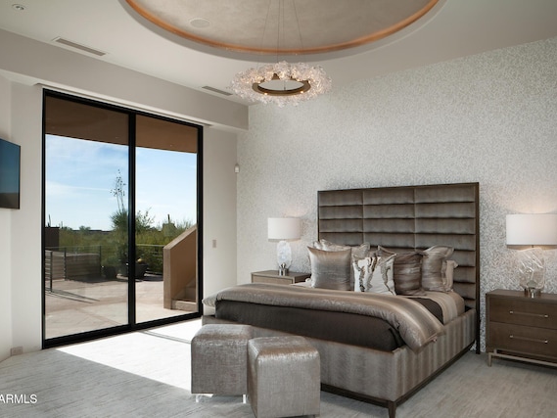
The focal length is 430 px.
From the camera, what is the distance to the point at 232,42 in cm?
451

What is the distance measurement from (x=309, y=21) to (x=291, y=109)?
2039mm

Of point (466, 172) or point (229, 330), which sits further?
point (466, 172)

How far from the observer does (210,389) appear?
10.1 ft

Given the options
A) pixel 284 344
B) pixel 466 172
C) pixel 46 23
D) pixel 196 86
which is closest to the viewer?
pixel 284 344

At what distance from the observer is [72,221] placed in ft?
15.7

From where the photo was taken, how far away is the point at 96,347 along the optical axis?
4546 millimetres

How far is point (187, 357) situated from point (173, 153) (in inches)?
112

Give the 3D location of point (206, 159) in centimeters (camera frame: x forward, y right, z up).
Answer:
(625, -105, 72)

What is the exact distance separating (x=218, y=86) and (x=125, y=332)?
3.26 meters

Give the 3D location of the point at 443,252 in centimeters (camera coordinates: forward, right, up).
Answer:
(424, 163, -42)

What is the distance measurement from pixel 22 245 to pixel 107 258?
1001mm

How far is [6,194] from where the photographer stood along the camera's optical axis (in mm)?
3975

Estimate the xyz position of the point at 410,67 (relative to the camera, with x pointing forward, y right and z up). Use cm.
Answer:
(487, 149, 160)

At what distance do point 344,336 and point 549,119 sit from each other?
2.88m

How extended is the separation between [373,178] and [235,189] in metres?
2.35

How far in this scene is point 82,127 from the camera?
16.1 ft

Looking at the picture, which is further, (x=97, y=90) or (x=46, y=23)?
(x=97, y=90)

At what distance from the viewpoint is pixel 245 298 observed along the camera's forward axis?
379 cm

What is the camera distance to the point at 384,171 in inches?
202

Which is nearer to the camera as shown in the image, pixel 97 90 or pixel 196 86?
pixel 97 90

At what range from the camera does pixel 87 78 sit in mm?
4581

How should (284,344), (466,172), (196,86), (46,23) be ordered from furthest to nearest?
1. (196,86)
2. (466,172)
3. (46,23)
4. (284,344)
